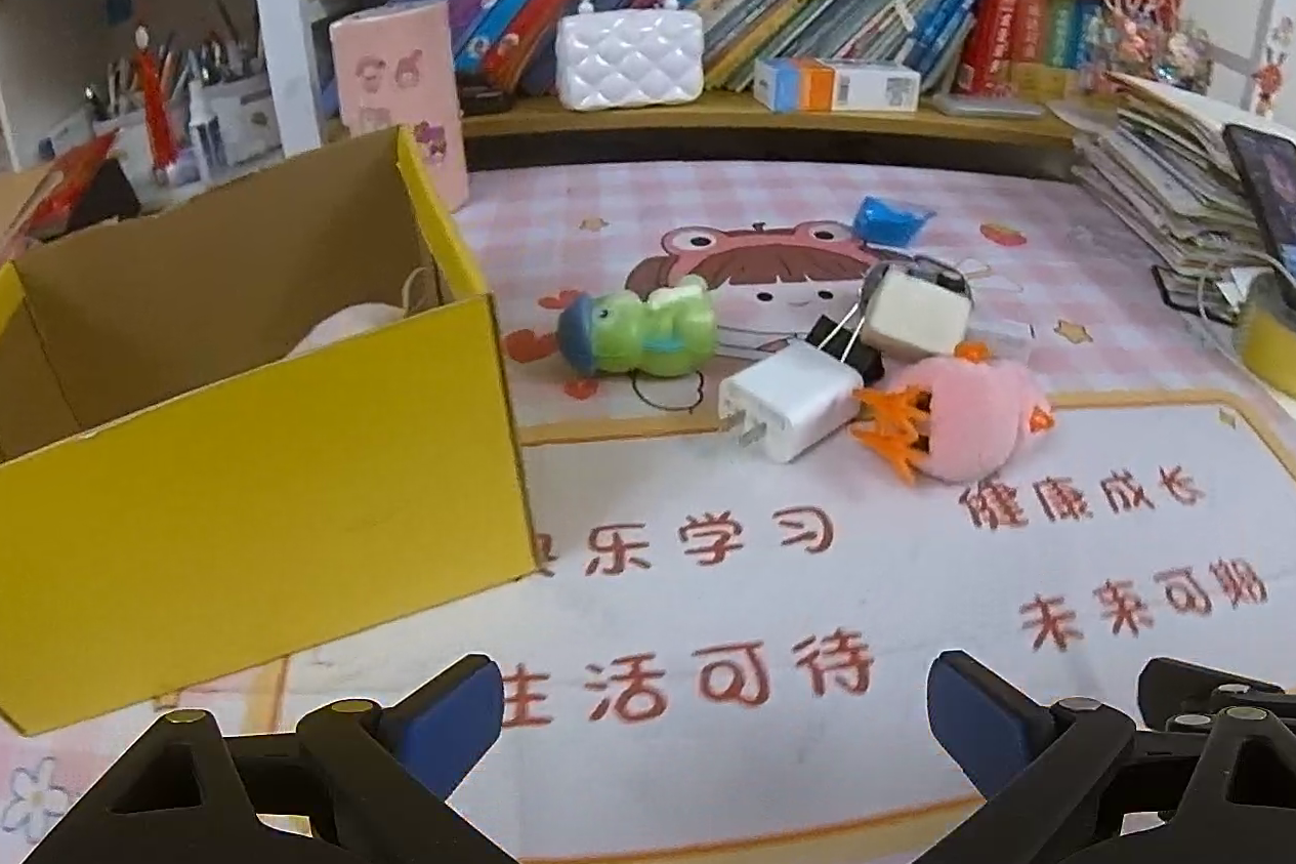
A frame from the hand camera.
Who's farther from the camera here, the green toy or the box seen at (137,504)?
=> green toy
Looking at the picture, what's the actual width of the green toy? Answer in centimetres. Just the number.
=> 3.9
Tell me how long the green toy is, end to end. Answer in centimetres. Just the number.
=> 7.5
